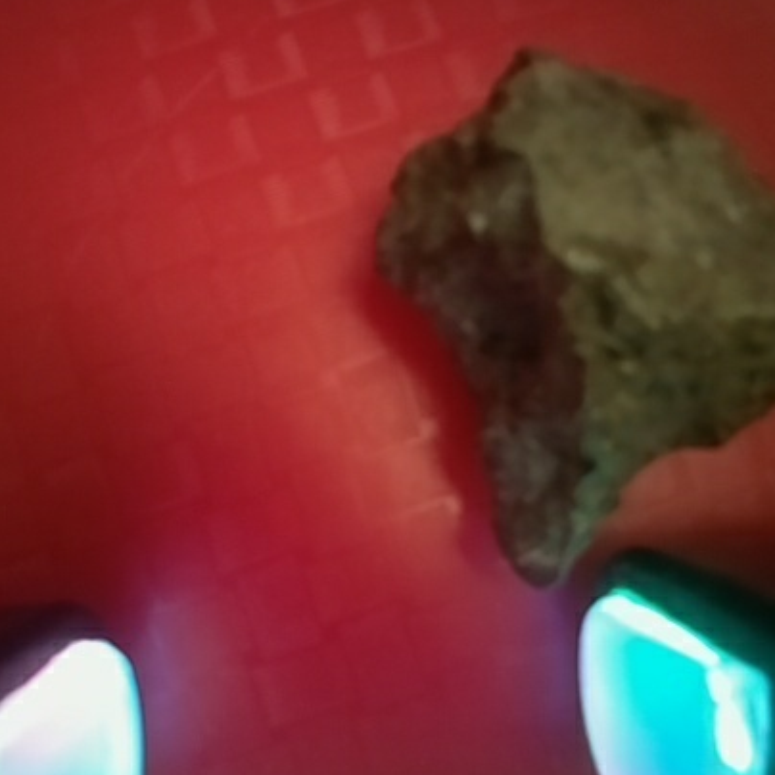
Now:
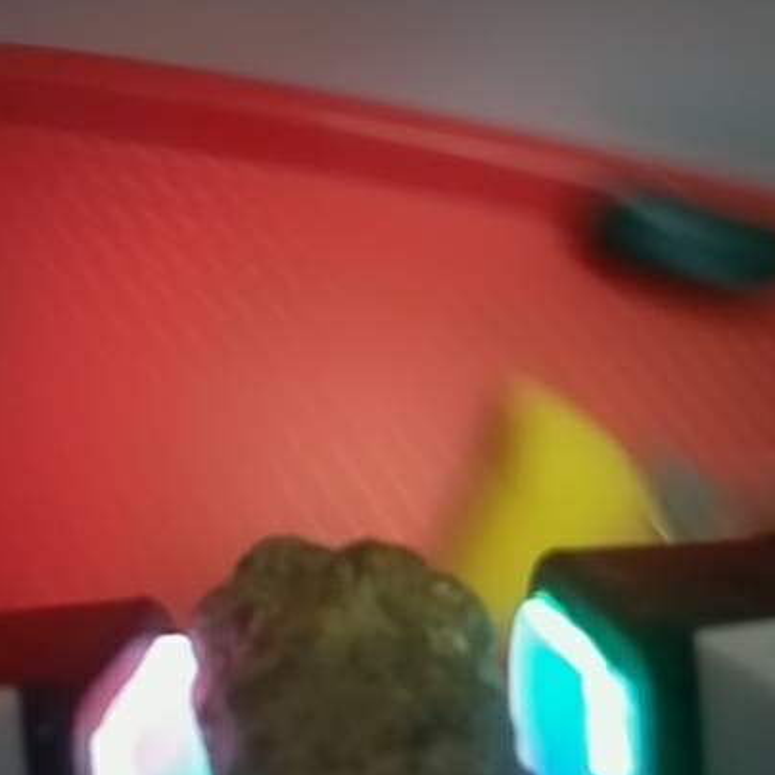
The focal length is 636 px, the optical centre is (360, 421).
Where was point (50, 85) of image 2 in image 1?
out of view
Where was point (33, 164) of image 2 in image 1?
out of view
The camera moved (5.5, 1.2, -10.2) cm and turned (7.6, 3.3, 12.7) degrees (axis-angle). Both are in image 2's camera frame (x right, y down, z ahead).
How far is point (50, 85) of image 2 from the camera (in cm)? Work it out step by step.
In image 1: out of view, so can't triangulate
Estimated depth ≈ 18.0 cm
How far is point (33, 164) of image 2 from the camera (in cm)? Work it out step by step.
In image 1: out of view, so can't triangulate
Estimated depth ≈ 18.1 cm
